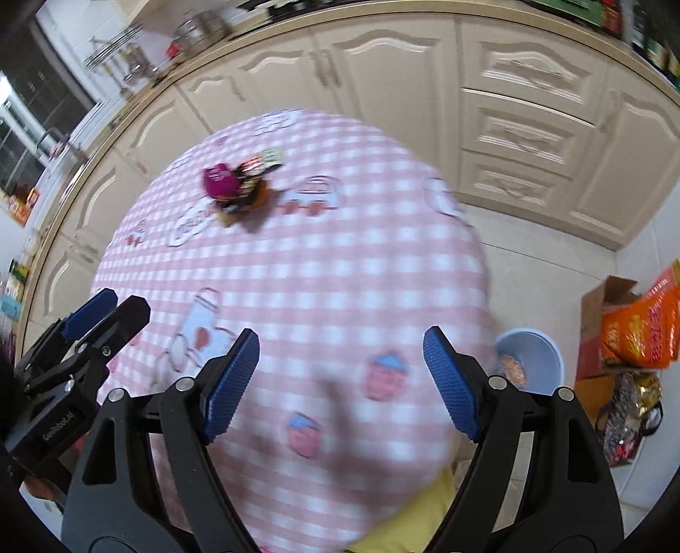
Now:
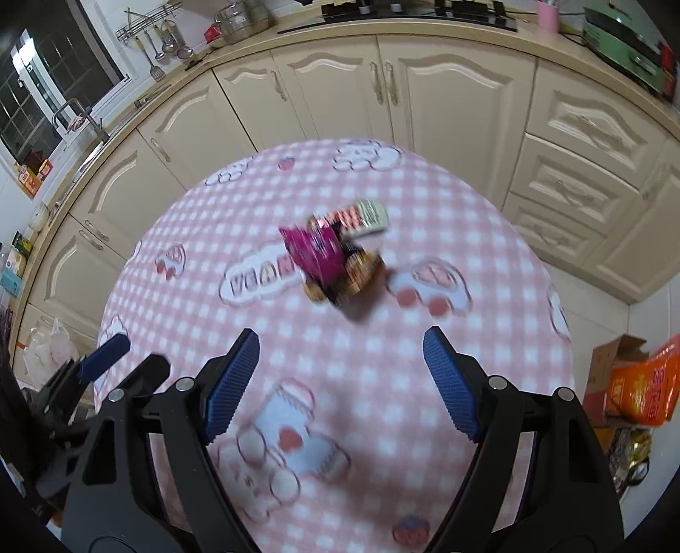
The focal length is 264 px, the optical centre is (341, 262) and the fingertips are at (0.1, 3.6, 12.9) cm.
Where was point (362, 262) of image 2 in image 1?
[251, 183]
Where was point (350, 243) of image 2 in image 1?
[246, 175]
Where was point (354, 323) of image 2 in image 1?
[252, 234]
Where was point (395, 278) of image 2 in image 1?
[283, 196]
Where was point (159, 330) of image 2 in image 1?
[126, 284]
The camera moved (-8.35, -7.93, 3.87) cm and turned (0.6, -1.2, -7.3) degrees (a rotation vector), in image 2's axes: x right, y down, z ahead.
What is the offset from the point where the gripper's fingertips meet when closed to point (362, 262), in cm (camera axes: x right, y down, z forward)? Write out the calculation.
In image 1: (251, 183)
Lens distortion: too large to triangulate
Estimated depth ≈ 18.9 cm
Right of the camera = (x - centre x) · depth / focal length = (362 - 341) · 18.9 / 264 = 1.5 cm
Down from the camera = (y - centre y) · depth / focal length = (262 - 262) · 18.9 / 264 = 0.0 cm
Offset = (right, down, depth) - fingertips = (1.5, 0.0, 18.9) - (0.1, 3.6, 12.9) = (1.4, -3.6, 6.0) cm
Is that point where the fingertips would close? no
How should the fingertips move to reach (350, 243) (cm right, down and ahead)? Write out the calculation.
In image 1: (246, 175)
Lens distortion: too large to triangulate
Estimated depth ≈ 21.8 cm
Right of the camera = (x - centre x) · depth / focal length = (350 - 341) · 21.8 / 264 = 0.7 cm
Down from the camera = (y - centre y) · depth / focal length = (243 - 262) · 21.8 / 264 = -1.6 cm
Offset = (right, down, depth) - fingertips = (0.7, -1.6, 21.8) - (0.1, 3.6, 12.9) = (0.6, -5.2, 8.9) cm
Is that point where the fingertips would close? no
